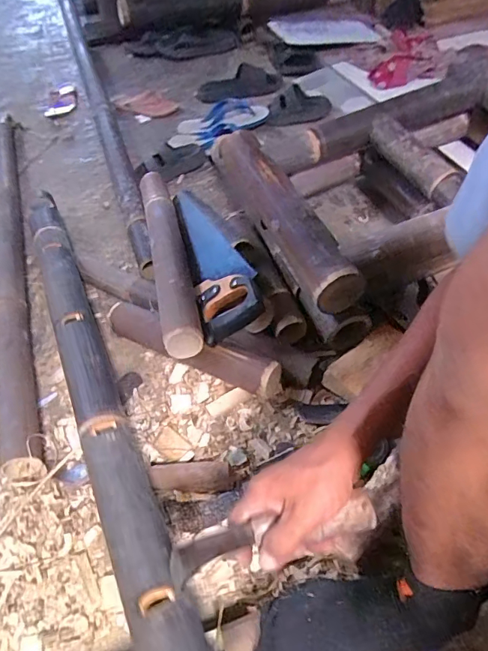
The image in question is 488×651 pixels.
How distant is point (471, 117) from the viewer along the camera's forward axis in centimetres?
102.8

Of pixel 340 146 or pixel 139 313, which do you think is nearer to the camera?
pixel 139 313

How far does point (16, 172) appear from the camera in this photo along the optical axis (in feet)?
3.817

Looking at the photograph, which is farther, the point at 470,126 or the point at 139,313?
the point at 470,126

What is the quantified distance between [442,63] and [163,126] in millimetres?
782

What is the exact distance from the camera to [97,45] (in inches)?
62.11

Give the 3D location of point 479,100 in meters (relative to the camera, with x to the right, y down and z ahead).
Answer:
(0.481, -0.455, 0.991)

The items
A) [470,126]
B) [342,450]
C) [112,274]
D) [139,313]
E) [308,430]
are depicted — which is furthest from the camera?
[470,126]

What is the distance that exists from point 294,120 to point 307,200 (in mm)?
312

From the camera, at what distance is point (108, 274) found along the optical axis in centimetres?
90.1

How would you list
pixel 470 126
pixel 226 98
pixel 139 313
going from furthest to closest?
1. pixel 226 98
2. pixel 470 126
3. pixel 139 313

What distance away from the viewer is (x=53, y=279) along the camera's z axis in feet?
2.454

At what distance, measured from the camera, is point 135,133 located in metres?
1.273

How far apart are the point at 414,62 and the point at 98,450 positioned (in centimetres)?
129.5

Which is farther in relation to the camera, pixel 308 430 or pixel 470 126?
pixel 470 126

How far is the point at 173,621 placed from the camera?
409 mm

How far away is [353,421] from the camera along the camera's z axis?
38.7cm

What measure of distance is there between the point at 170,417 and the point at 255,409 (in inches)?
5.38

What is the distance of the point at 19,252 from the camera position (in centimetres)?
94.2

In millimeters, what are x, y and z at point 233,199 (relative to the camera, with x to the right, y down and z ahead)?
(-27, -294, 1088)

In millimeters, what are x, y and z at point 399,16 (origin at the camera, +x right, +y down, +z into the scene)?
(492, -973, 1548)

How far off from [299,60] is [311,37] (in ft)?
1.023

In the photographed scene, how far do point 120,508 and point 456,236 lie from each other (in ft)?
1.432
